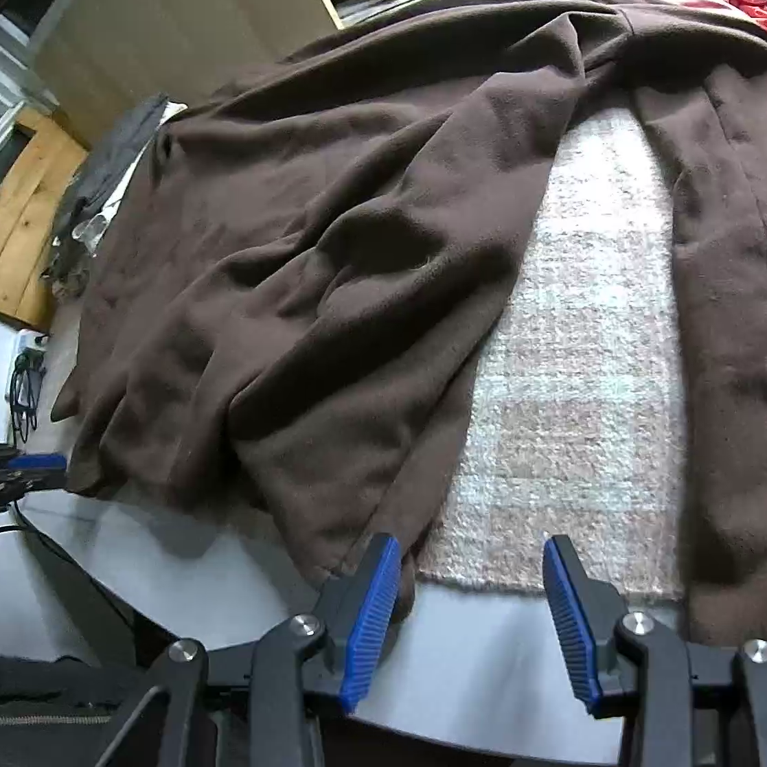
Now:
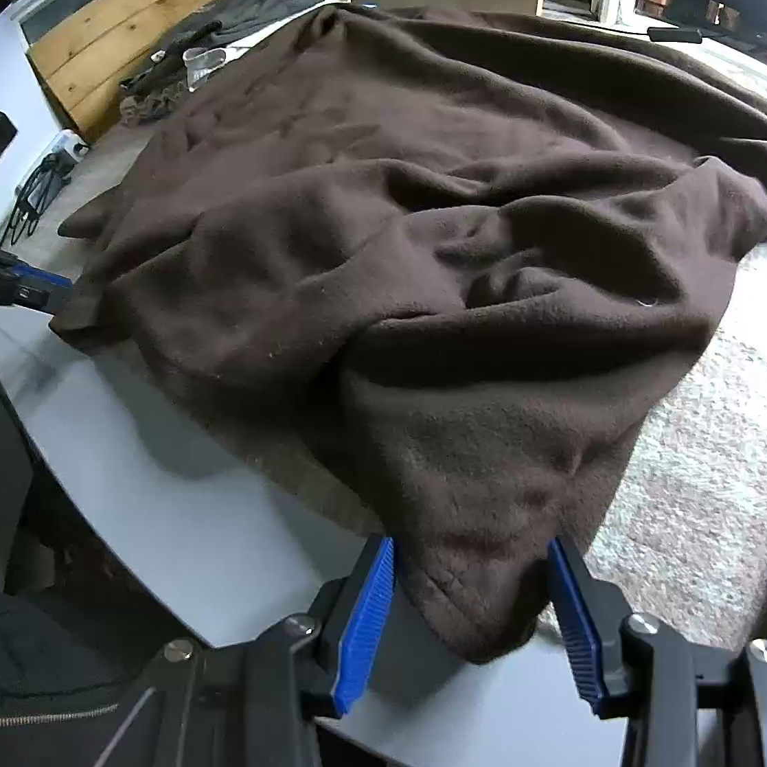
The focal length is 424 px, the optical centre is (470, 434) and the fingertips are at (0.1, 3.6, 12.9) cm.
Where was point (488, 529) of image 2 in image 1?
[350, 515]
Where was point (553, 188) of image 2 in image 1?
[349, 202]
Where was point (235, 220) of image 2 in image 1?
[141, 369]
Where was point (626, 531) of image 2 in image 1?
[494, 471]
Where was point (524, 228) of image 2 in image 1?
[335, 253]
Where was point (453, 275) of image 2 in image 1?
[296, 323]
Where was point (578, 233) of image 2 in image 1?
[364, 235]
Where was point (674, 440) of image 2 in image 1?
[519, 366]
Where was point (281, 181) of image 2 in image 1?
[163, 318]
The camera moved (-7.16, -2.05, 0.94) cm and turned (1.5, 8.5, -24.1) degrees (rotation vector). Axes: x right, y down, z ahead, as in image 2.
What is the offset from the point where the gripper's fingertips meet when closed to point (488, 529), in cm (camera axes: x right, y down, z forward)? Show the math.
Match in image 1: (350, 515)
Lens distortion: small
With the camera's turn undone = (350, 515) rotated by (-1.5, -8.5, 24.1) degrees = (253, 458)
Disparity in x = 253 - 488 = -235 px
Pixels from centre = 253 - 470 = -217 px
Depth = (focal length * move right - pixels from centre * move ahead) / disparity = (424 * (-7.16) - (-217) * 0.94) / (-235) = (-3035.84 - (-203.98)) / (-235) = -2831.86 / (-235) = 12.1 cm
Right of the camera = (x - centre x) * depth / focal length = (488 - 470) * 12.1 / 424 = 0.5 cm
Down from the camera = (y - centre y) * depth / focal length = (529 - 434) * 12.1 / 424 = 2.7 cm
Offset = (right, down, depth) - fingertips = (0.5, 2.7, 12.1) - (0.1, 3.6, 12.9) = (0.4, -0.9, -0.8) cm
Between the fingers? maybe
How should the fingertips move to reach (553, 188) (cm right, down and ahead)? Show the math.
Match in image 1: (349, 202)
Lens distortion: too large to triangulate
Estimated depth ≈ 16.2 cm
Right of the camera ≈ 3.7 cm
Down from the camera ≈ -10.9 cm
Offset = (right, down, depth) - fingertips = (3.7, -10.9, 16.2) - (0.1, 3.6, 12.9) = (3.6, -14.5, 3.3) cm
Between the fingers? no
